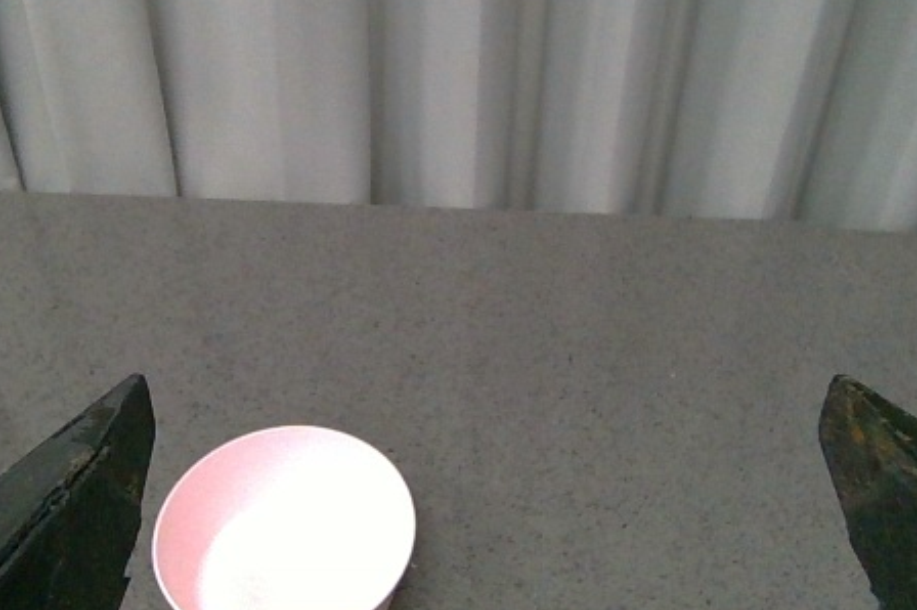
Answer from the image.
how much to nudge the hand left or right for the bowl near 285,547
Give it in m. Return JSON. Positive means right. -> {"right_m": -0.07}
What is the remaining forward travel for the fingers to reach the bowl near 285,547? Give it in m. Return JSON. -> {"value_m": 0.20}
